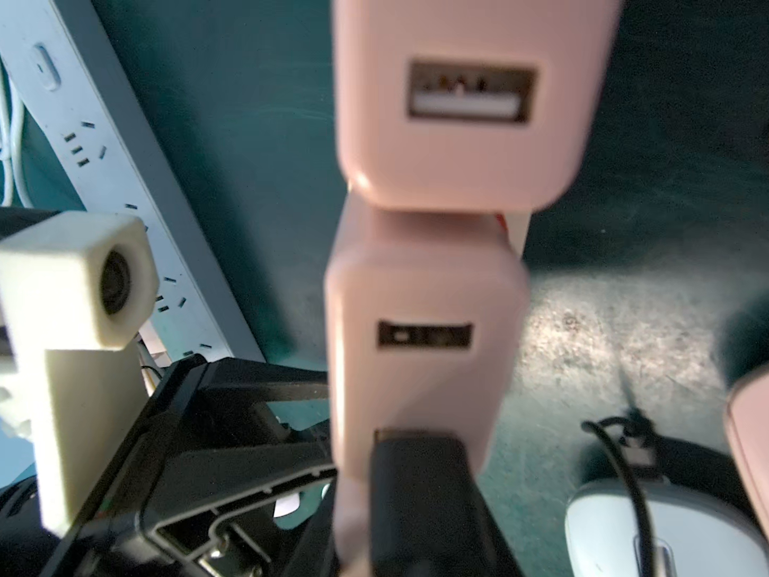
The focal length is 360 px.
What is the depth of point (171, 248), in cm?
19.9
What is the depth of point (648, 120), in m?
0.09
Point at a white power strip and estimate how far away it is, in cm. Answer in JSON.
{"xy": [61, 60], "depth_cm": 17.8}
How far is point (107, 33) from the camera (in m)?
0.18
